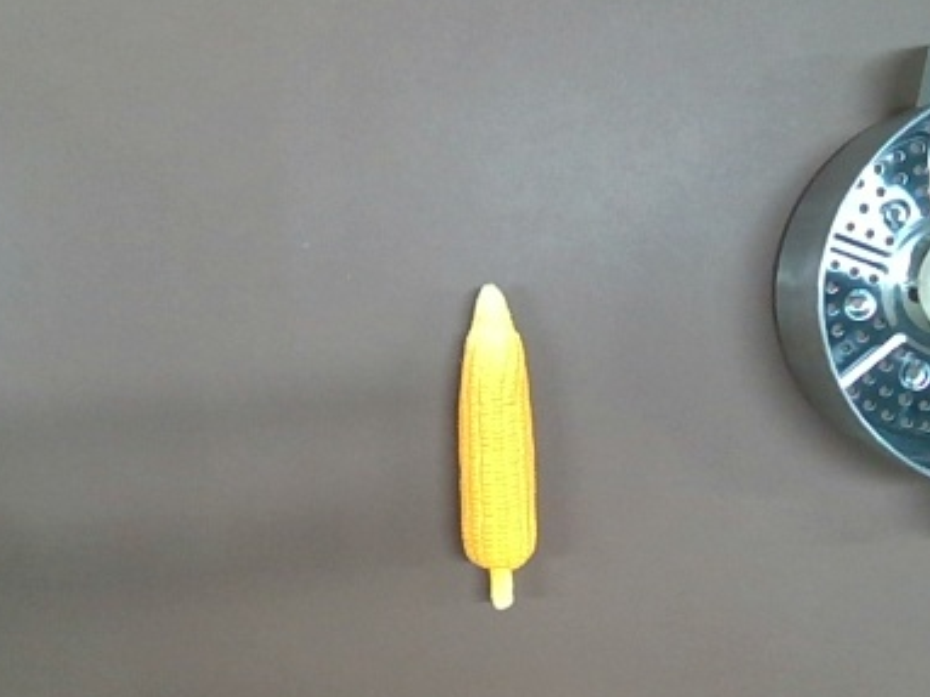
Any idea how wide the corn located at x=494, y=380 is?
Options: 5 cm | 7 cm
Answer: 5 cm
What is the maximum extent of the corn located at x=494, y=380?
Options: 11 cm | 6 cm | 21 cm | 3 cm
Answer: 21 cm
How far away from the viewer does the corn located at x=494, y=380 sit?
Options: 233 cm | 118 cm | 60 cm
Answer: 60 cm
